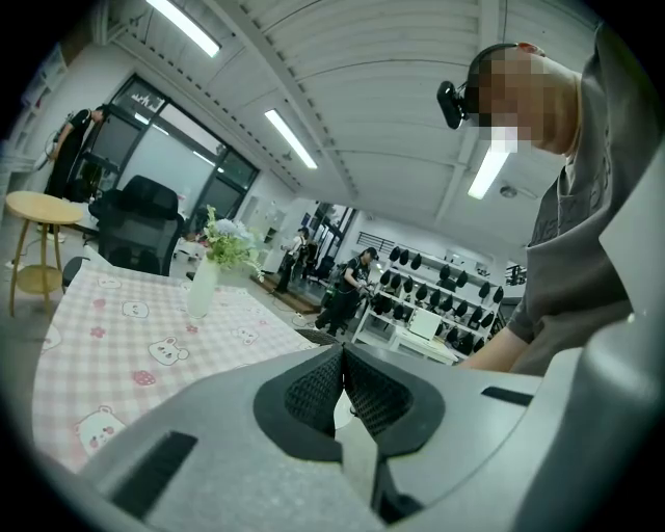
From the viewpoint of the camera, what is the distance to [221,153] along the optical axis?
2.431m

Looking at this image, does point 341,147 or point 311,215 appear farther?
point 311,215

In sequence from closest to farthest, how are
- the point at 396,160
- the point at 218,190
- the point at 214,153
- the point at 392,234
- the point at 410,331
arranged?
the point at 410,331
the point at 396,160
the point at 214,153
the point at 218,190
the point at 392,234

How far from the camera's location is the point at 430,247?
407.5 centimetres

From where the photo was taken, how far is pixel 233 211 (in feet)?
10.667

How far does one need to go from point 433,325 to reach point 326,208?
4.400 m

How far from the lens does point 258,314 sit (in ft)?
1.959

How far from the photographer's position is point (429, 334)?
1400 millimetres

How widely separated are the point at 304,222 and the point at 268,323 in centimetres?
468.9

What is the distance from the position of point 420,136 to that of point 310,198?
3298 millimetres

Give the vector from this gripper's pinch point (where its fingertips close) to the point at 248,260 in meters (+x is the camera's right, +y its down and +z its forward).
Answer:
(-0.284, -0.074, 0.341)

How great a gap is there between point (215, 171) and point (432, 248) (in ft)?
18.644

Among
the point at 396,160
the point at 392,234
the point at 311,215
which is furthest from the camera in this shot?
the point at 311,215

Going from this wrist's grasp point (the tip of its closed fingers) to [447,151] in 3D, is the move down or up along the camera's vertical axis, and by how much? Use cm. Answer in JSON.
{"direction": "up", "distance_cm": 146.1}

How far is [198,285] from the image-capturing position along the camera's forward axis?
0.364 m

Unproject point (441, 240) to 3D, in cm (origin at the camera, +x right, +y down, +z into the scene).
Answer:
(301.1, -77.0, 408.1)

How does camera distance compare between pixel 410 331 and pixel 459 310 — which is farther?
pixel 459 310

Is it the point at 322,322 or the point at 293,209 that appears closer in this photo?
the point at 322,322

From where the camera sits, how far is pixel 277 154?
2.982m

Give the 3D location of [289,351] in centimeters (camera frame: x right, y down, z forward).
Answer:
(-15.4, 27.2, 45.5)

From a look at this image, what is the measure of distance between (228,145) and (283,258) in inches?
119.78

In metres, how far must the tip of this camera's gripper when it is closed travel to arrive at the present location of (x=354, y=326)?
3.176

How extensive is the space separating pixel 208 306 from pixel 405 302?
244.0 cm

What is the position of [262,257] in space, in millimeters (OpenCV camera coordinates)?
(-1875, -242, 3687)

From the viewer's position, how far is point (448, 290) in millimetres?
2194

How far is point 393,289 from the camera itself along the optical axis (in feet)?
8.177

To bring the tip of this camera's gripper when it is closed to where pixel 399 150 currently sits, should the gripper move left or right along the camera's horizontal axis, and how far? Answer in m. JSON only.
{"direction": "right", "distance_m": 0.839}
